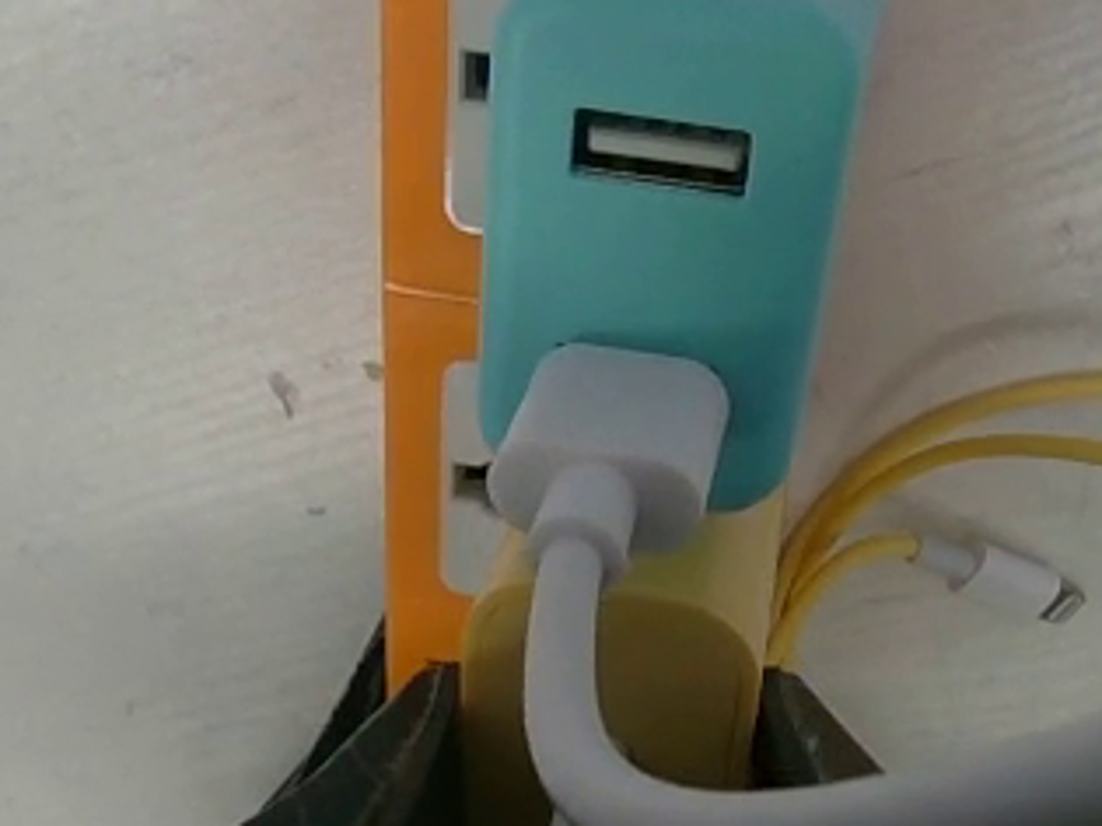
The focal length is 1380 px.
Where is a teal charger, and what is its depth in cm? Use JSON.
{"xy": [683, 57], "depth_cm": 10.0}
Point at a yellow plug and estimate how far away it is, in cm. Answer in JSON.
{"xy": [690, 610], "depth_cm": 12.3}
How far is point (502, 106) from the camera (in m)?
0.10
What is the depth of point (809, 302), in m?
0.11
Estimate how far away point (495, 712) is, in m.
0.13
